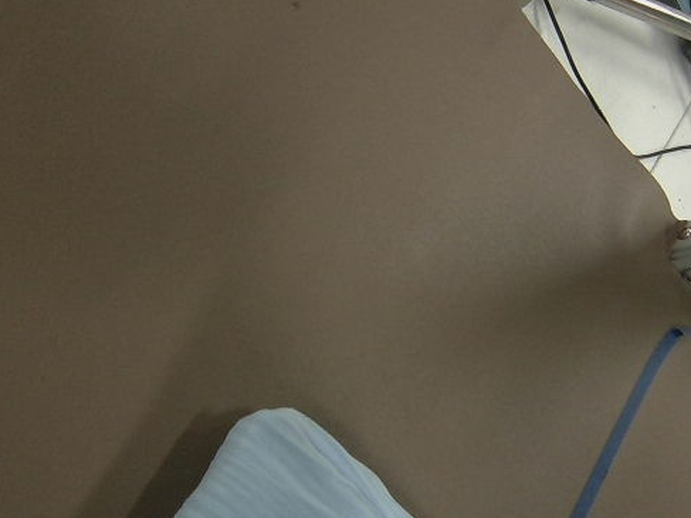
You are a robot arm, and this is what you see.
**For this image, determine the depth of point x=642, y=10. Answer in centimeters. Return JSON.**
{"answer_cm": 54.4}

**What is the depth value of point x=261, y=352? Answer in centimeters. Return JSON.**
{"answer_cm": 26.6}

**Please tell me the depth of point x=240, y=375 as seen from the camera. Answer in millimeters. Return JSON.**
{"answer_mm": 260}

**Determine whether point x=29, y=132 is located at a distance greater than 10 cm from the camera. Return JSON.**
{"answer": true}

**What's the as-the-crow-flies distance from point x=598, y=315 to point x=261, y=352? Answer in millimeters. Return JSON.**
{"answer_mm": 200}

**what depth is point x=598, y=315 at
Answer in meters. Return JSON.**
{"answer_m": 0.364}

